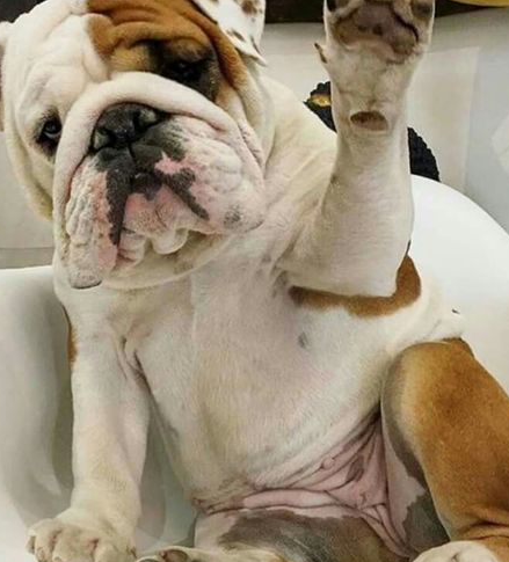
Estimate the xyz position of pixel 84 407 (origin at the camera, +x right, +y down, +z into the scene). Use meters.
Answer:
(-0.17, 0.13, 1.01)

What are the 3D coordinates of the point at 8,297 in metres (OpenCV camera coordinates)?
(-0.28, 0.02, 1.12)

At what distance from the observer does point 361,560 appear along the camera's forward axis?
1010 millimetres

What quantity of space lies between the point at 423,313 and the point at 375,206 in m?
0.23

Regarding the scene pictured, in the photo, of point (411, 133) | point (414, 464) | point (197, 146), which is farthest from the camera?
point (411, 133)

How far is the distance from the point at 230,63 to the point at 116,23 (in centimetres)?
11

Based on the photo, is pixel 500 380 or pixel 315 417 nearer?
pixel 315 417

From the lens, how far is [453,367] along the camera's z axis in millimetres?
969

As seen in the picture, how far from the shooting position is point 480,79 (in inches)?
70.1

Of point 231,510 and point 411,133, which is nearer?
point 231,510

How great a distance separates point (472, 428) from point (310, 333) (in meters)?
0.20

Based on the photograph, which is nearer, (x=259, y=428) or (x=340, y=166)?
(x=340, y=166)

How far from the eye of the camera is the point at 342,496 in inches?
41.6

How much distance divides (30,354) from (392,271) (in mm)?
442

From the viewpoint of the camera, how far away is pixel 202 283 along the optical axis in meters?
1.00

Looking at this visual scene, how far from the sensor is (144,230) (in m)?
0.84

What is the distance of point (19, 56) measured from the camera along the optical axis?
933 mm

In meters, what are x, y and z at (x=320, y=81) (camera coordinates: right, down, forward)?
(0.13, -0.39, 1.92)

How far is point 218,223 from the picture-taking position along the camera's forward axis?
841 millimetres

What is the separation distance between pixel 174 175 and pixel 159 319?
237 millimetres

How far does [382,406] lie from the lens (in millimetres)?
1003

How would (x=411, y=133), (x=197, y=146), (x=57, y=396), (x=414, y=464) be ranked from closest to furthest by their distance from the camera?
(x=197, y=146)
(x=414, y=464)
(x=57, y=396)
(x=411, y=133)

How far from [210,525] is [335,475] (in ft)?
0.47
